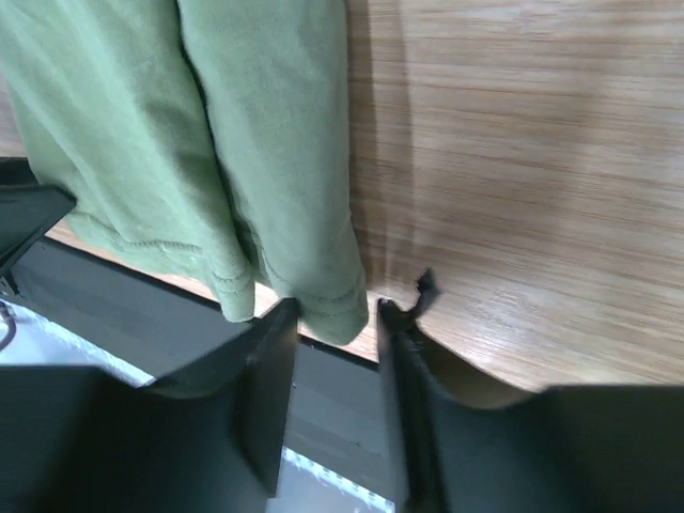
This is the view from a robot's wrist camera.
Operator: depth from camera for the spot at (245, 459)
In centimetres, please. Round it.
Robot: 7 centimetres
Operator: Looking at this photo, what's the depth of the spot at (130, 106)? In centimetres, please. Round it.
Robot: 14 centimetres
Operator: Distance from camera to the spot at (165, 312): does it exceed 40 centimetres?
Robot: no
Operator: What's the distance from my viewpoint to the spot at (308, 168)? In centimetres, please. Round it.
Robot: 12 centimetres
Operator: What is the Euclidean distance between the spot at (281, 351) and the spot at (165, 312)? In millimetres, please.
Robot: 179 millimetres
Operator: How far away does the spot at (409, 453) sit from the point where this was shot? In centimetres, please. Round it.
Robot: 8 centimetres
